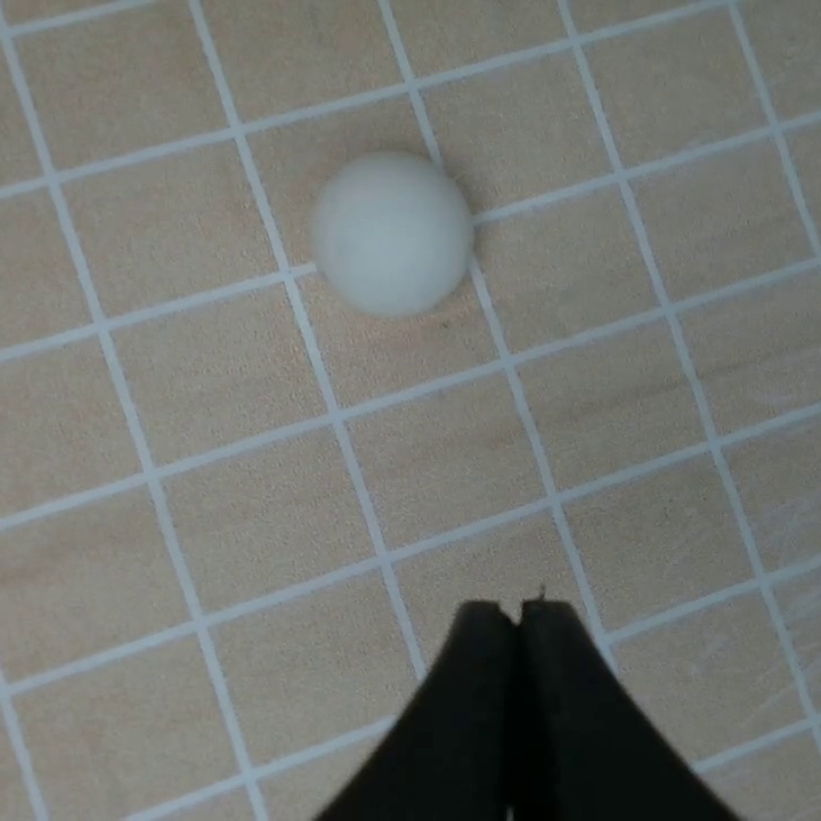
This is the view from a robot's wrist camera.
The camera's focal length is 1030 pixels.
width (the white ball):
38 millimeters.
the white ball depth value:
240 millimeters.
